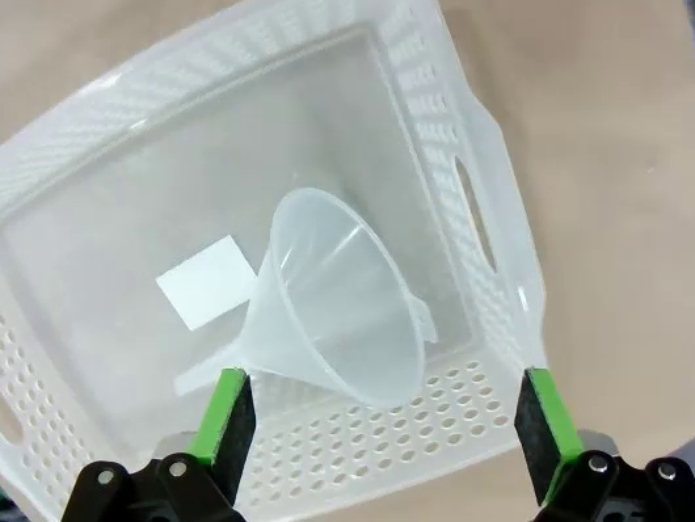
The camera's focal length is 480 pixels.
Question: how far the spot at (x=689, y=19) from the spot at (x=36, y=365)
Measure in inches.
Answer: 18.3

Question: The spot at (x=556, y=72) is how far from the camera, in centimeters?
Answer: 22.5

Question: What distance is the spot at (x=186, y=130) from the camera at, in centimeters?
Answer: 22.6

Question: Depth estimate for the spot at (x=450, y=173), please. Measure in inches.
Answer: 8.0

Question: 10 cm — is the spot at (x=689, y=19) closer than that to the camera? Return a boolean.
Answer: false

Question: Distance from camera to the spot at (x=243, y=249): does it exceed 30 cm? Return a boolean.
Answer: false

